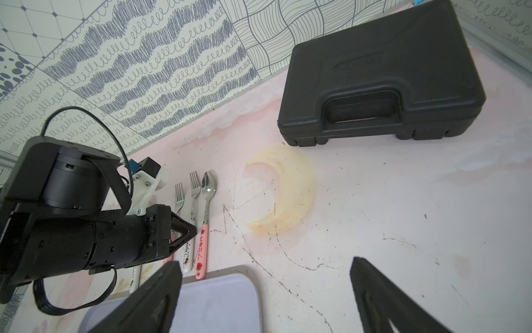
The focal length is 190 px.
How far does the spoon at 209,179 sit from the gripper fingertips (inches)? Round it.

12

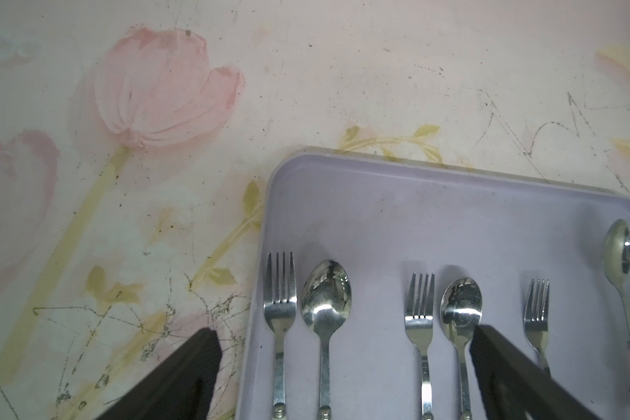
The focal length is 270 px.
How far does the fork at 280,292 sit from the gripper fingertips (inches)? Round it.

5

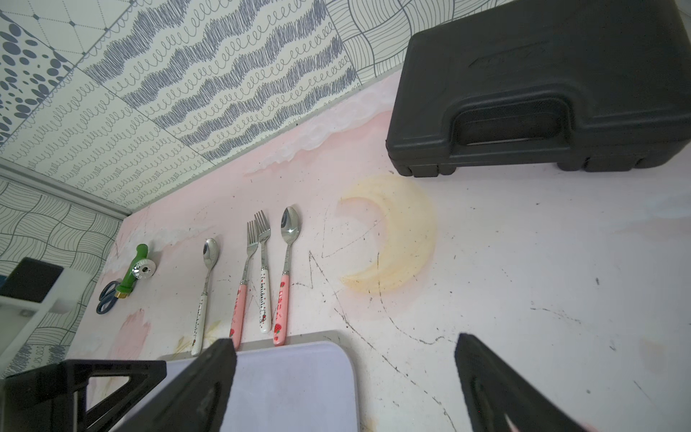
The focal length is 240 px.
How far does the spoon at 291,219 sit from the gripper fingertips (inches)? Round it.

11

